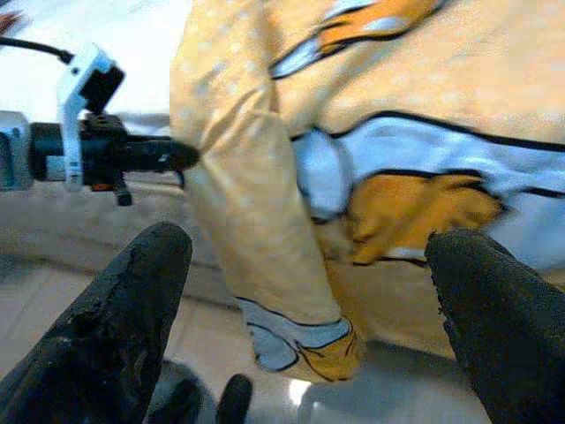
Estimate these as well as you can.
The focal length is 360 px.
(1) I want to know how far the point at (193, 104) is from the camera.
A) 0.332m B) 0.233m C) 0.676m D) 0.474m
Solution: A
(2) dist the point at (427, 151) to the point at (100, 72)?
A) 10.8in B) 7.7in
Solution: A
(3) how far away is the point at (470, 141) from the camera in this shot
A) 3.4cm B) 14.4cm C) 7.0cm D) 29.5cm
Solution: D
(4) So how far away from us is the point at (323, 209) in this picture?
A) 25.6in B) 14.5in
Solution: B
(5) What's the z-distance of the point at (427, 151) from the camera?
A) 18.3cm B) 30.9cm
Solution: B
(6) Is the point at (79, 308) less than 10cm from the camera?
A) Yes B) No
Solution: A
